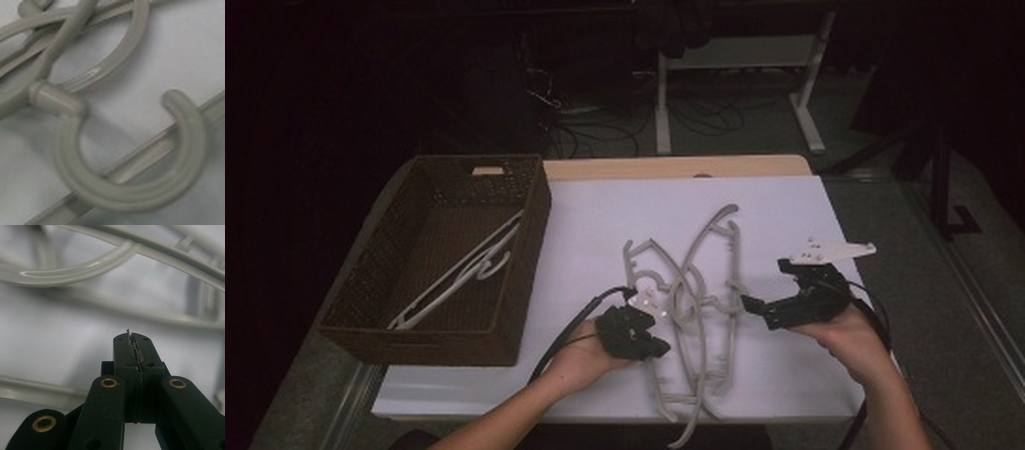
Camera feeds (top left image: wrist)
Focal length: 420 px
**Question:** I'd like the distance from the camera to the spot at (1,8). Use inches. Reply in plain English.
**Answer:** The spot at (1,8) appears at a camera distance of 10.5 inches.

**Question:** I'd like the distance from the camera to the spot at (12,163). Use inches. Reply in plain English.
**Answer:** The spot at (12,163) appears at a camera distance of 8.3 inches.

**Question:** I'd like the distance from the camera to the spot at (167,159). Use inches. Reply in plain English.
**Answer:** The spot at (167,159) appears at a camera distance of 8.2 inches.

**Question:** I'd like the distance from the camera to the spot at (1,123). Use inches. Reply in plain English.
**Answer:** The spot at (1,123) appears at a camera distance of 8.8 inches.

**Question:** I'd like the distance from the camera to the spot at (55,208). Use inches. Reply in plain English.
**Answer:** The spot at (55,208) appears at a camera distance of 7.5 inches.

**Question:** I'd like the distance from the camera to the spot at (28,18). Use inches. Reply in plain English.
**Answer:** The spot at (28,18) appears at a camera distance of 9.9 inches.

